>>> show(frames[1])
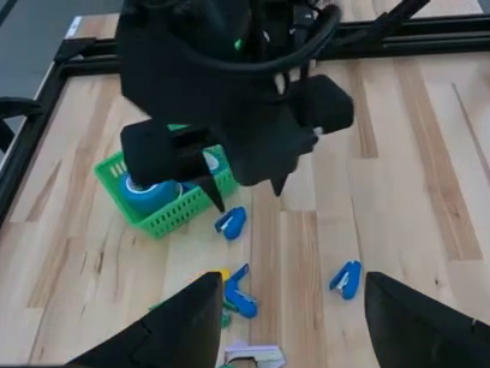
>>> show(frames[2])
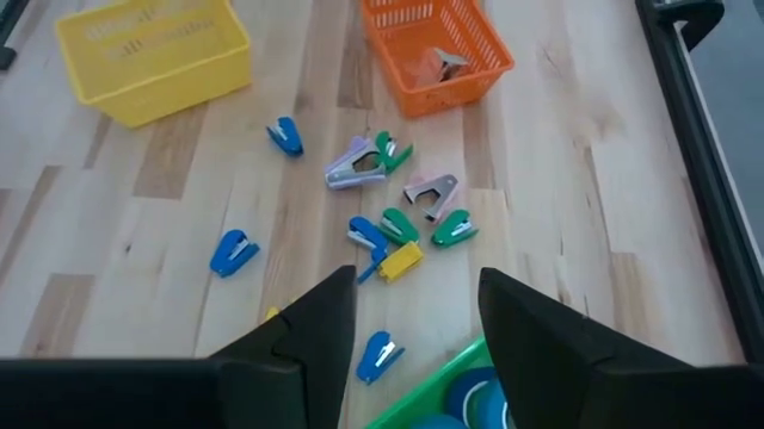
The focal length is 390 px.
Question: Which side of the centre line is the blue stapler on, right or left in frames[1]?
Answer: right

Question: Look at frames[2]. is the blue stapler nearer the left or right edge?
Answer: left

